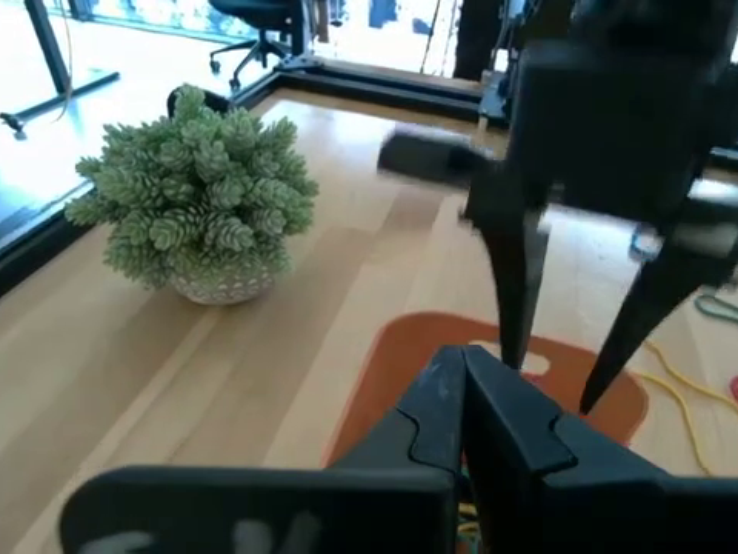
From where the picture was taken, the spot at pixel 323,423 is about 0.312 metres away.
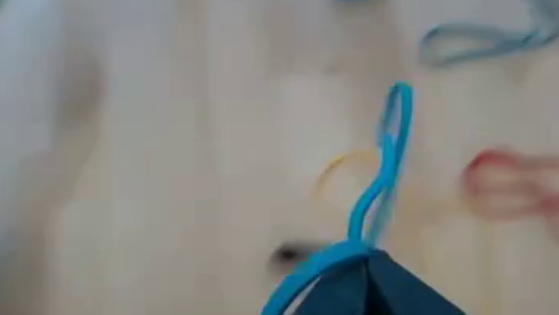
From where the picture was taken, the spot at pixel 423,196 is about 0.308 metres away.
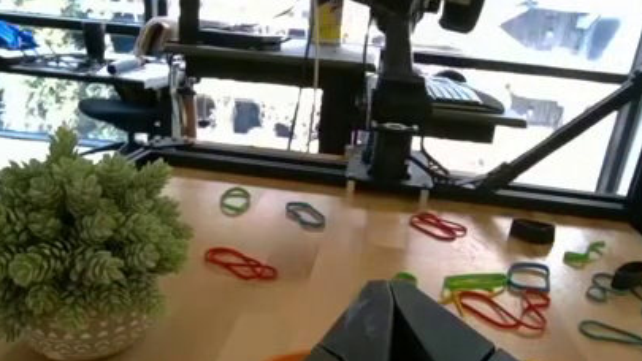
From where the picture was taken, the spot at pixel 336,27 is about 1.407 metres away.
